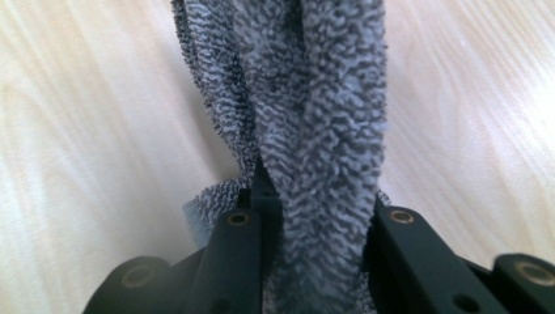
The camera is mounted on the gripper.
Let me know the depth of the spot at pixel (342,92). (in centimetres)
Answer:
6.4cm.
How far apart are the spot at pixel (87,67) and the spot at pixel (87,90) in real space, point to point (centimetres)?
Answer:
1.2cm.
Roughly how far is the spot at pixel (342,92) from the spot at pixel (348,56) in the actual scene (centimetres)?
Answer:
0.8cm.
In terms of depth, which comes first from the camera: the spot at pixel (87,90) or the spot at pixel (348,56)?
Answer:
The spot at pixel (348,56).
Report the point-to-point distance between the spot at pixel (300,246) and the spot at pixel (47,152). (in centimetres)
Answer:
11.8cm.
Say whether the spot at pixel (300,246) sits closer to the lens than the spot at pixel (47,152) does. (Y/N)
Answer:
Y.
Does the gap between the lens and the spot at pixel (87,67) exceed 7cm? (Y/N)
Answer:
Y.
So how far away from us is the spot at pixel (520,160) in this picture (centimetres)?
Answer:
14.1cm.
